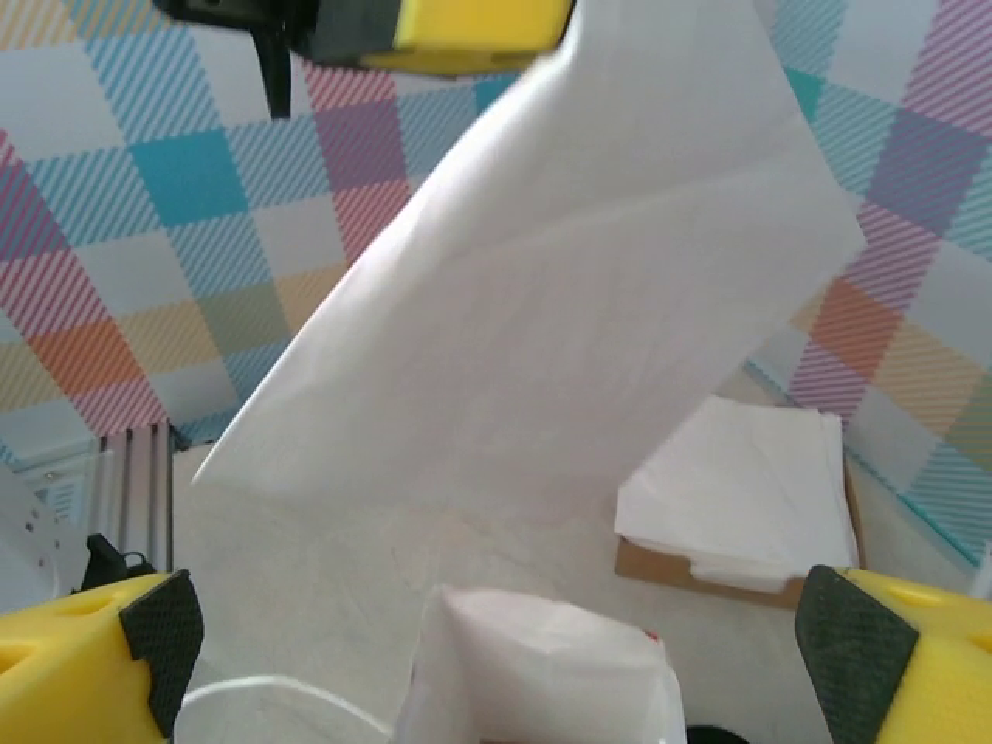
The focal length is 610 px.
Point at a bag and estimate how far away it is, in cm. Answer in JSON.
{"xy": [512, 667], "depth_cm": 32.9}
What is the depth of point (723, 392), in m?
0.770
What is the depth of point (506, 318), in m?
0.190
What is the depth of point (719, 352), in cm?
25.4
